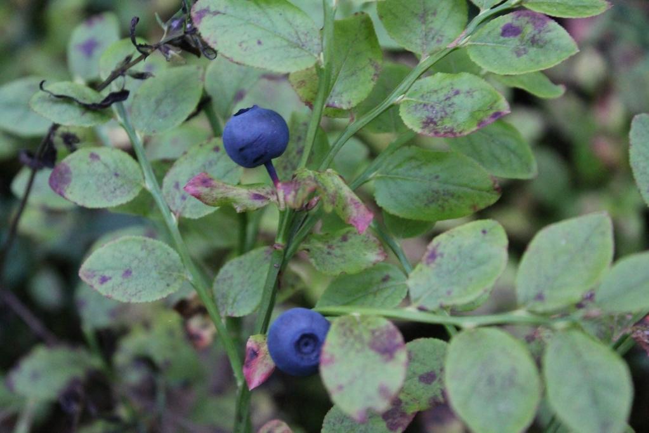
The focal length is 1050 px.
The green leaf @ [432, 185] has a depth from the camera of 13.1 cm.
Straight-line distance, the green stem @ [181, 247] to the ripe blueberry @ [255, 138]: 2.2 cm.
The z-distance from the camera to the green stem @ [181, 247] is 13.4 cm.
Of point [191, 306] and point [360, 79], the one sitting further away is point [191, 306].
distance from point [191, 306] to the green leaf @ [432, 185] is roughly 5.2 cm
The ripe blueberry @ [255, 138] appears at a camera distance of 11.9 cm.
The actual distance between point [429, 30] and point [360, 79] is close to 1.0 cm.
